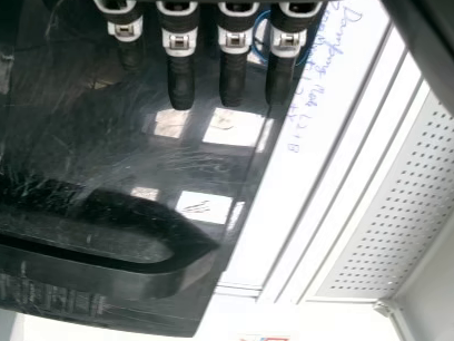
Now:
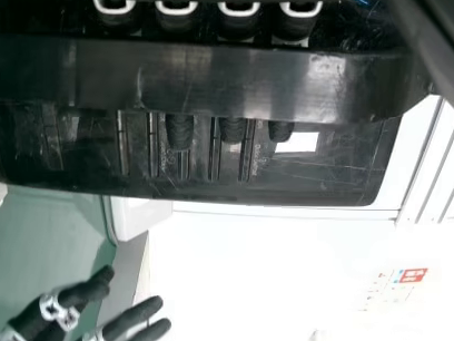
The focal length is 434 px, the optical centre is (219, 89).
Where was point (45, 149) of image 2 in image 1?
out of view
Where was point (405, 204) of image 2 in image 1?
[265, 286]
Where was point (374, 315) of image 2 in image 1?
out of view
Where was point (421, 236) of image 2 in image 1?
[281, 312]
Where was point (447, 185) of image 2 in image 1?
[306, 275]
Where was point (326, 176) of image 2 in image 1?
[151, 317]
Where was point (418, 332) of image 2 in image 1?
out of view
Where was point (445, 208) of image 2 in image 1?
[303, 293]
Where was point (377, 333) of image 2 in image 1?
out of view
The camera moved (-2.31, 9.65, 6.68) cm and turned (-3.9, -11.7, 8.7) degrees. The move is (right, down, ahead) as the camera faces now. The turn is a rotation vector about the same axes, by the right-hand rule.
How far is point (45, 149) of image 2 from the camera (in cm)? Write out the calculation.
Same point in image 1: out of view, so can't triangulate
Depth ~ 22.0 cm
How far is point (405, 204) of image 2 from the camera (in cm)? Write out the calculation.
Same point in image 1: (265, 286)
Lens distortion: too large to triangulate
Depth ~ 69.3 cm
